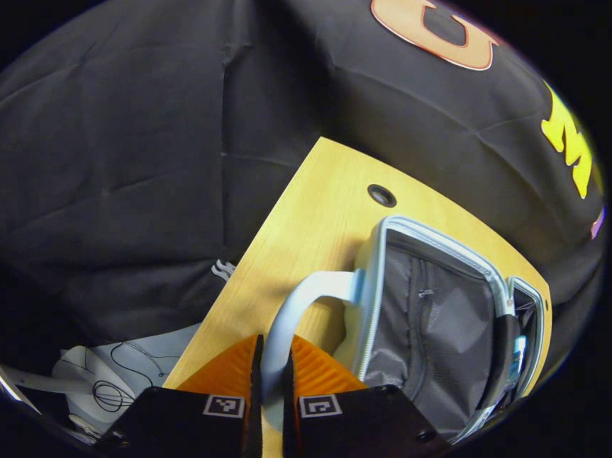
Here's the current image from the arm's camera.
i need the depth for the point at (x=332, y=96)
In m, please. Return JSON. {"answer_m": 0.361}
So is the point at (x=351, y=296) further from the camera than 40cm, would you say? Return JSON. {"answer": false}
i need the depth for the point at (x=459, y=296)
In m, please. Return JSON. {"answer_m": 0.196}
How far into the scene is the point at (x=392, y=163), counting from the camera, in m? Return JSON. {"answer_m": 0.438}
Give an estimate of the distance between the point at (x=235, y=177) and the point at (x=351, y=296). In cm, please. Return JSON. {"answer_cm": 46.4}
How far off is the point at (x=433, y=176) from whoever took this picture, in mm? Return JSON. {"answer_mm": 422}
